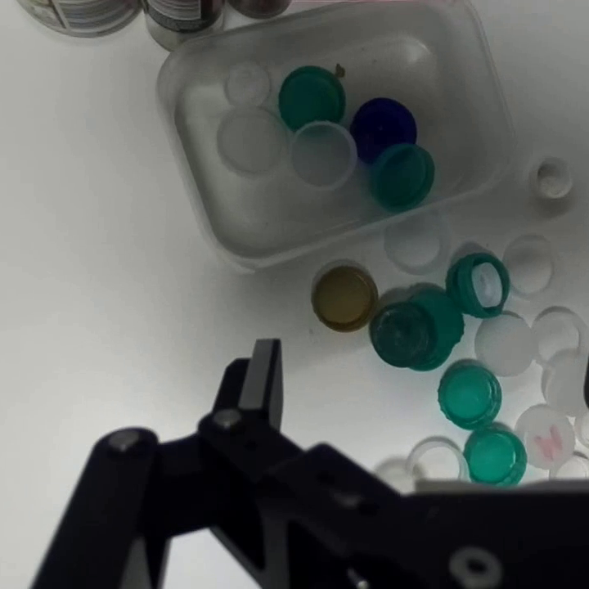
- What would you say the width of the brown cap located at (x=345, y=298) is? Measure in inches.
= 1.6
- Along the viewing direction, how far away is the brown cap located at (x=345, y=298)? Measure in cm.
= 34.1
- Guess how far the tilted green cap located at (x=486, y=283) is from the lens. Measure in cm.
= 34.5
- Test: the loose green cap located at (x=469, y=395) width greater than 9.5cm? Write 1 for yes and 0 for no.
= 0
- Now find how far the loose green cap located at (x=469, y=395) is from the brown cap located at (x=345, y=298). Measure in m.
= 0.101
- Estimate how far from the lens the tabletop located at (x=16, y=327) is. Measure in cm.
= 30.7
